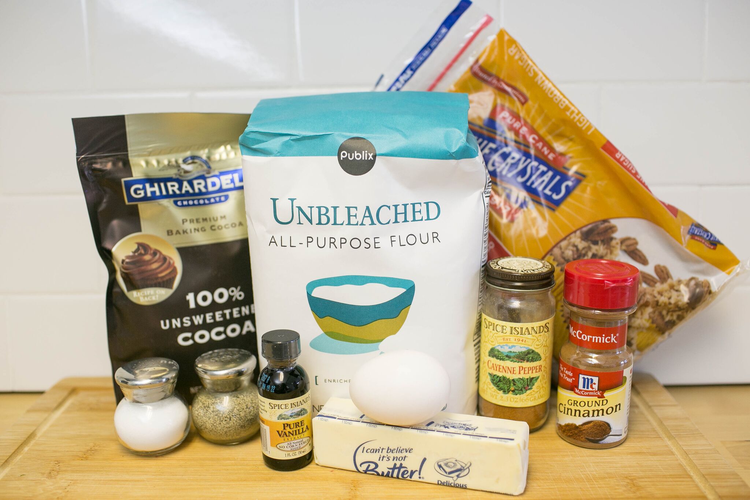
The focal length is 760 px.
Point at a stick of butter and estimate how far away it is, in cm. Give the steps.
Position in the image: (425, 448)
Endpoints: (313, 434), (527, 460)
Apparent size = √((527 - 313)² + (460 - 434)²) = 216 px
Physical size ≈ 12.2 cm
Distance = focal length · physical size / apparent size = 760 · 12.2 / 216 = 42.9 cm
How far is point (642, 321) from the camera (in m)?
0.496
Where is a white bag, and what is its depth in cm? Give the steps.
Position in the image: (368, 232)
Endpoints: (334, 94), (407, 389)
Apparent size = √((407 - 334)² + (389 - 94)²) = 304 px
Physical size ≈ 18.0 cm
Distance = focal length · physical size / apparent size = 760 · 18.0 / 304 = 45.0 cm
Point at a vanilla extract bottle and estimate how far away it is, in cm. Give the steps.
Position in the image: (285, 403)
Endpoints: (279, 330), (289, 469)
Apparent size = √((289 - 279)² + (469 - 330)²) = 139 px
Physical size ≈ 8.0 cm
Distance = focal length · physical size / apparent size = 760 · 8.0 / 139 = 43.7 cm
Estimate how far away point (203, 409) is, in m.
0.467
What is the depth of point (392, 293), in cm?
44.8
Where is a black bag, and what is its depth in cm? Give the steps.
Position in the image: (169, 234)
Endpoints: (151, 115), (190, 399)
Apparent size = √((190 - 151)² + (399 - 115)²) = 287 px
Physical size ≈ 18.6 cm
Distance = focal length · physical size / apparent size = 760 · 18.6 / 287 = 49.3 cm
